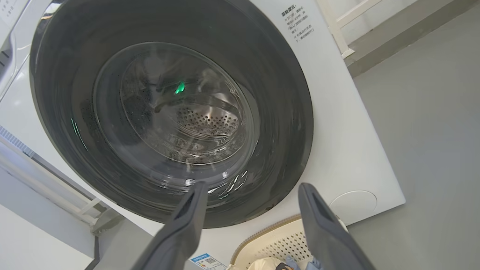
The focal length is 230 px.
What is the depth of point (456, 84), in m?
0.671
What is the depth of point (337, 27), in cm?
103.8
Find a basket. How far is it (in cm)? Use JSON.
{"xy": [278, 242], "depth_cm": 55.4}
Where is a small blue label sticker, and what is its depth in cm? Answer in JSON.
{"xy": [203, 260], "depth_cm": 64.9}
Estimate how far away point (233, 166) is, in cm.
48.2
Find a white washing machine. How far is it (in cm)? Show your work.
Position in the image: (170, 85)
Edge pixels: (0, 123), (371, 123)
Size in the image = 371 − 0 = 371 px
Real size ≈ 66.8 cm
Distance = focal length × real size ÷ size in the image = 230 × 66.8 ÷ 371 = 41.4 cm
